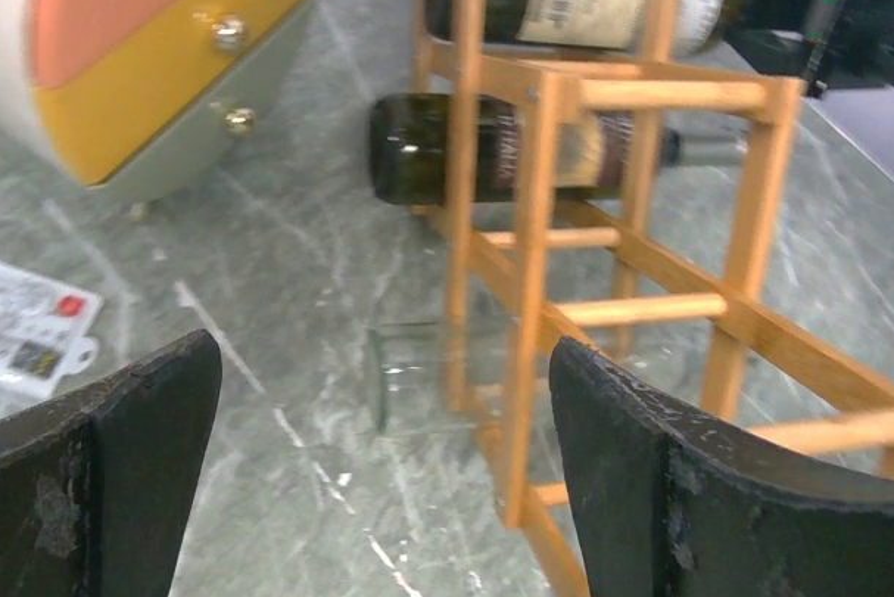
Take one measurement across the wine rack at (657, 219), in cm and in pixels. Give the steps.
Actual span: about 21.0 cm
Endpoints: (445, 318), (789, 159)
Apparent span = sqrt((789 - 445)^2 + (318 - 159)^2) = 379 px
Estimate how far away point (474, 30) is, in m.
0.34
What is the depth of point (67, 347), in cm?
40.4
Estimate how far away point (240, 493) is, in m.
0.39
